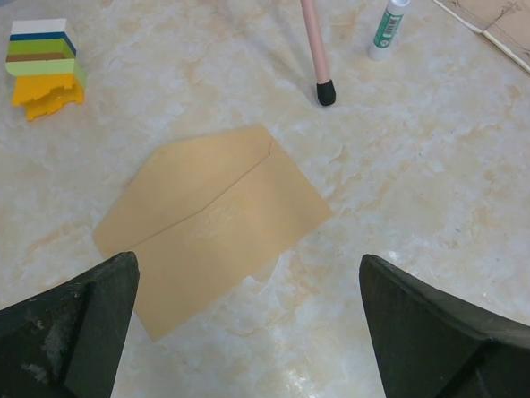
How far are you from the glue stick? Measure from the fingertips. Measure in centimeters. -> 38.3cm
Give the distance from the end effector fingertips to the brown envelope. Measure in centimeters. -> 25.9cm
